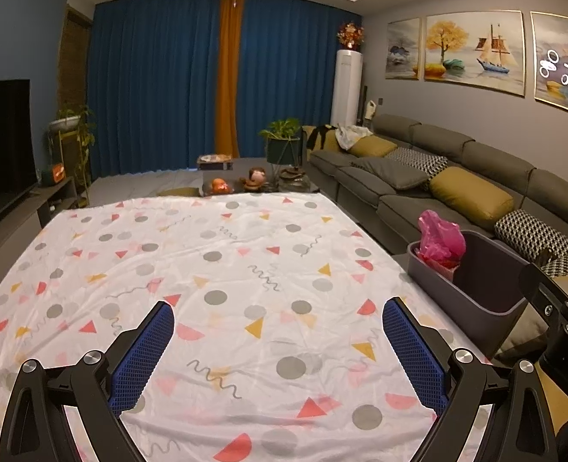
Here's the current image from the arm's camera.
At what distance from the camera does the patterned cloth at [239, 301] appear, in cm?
34.2 centimetres
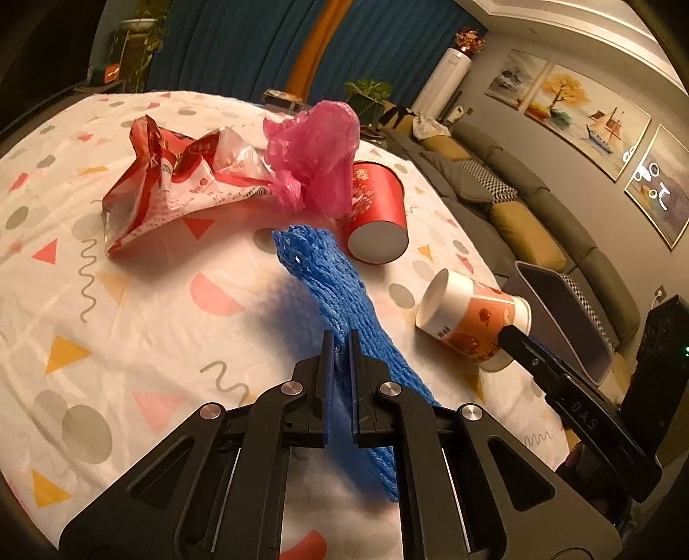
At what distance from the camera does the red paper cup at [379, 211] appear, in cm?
20.0 centimetres
